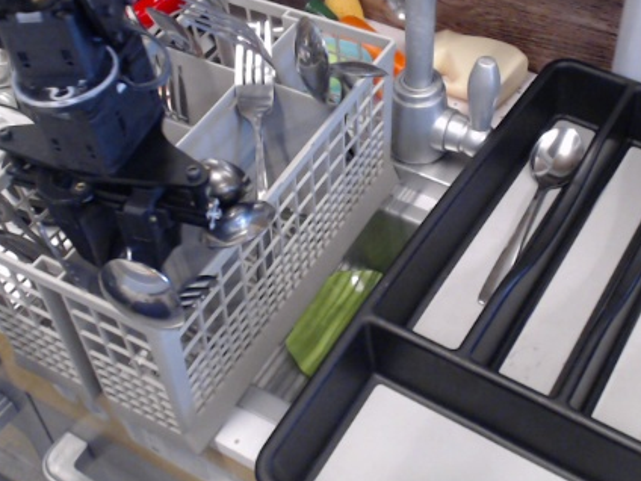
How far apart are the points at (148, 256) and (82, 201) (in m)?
0.039
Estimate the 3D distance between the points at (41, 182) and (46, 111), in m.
0.064
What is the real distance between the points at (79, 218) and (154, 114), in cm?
5.9
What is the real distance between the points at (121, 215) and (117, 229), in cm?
5.5
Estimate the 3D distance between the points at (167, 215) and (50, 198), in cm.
5.2
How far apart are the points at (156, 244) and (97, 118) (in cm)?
6.8
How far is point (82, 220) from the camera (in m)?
0.413
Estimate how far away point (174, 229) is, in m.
0.430
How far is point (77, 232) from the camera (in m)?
0.413
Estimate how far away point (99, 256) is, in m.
0.432
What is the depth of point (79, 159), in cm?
37.9
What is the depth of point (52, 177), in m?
0.402
